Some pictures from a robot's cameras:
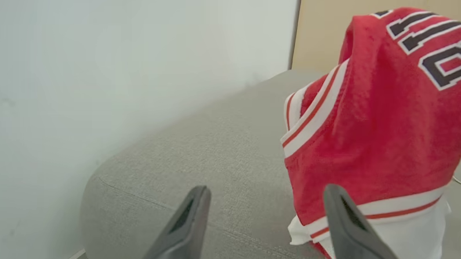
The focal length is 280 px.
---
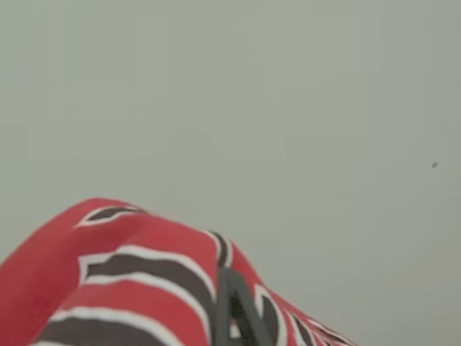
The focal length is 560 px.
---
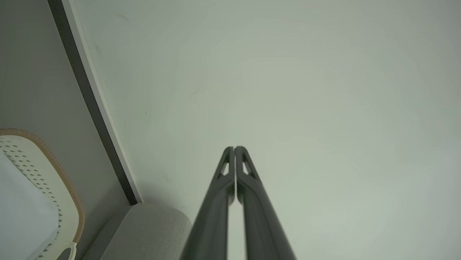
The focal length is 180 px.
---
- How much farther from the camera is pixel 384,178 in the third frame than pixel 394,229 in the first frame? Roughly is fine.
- 51 cm
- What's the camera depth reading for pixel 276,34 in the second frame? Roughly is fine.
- around 42 cm
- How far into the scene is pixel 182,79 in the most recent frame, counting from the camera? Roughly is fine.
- around 53 cm
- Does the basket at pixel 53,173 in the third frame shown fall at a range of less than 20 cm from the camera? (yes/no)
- no
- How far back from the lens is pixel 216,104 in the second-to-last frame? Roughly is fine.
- around 41 cm
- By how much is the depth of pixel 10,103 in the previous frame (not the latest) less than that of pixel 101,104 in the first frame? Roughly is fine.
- 27 cm
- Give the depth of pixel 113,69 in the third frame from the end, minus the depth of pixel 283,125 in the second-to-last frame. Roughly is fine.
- 21 cm
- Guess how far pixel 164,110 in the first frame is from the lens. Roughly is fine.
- around 82 cm
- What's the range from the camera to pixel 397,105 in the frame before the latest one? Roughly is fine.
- around 46 cm
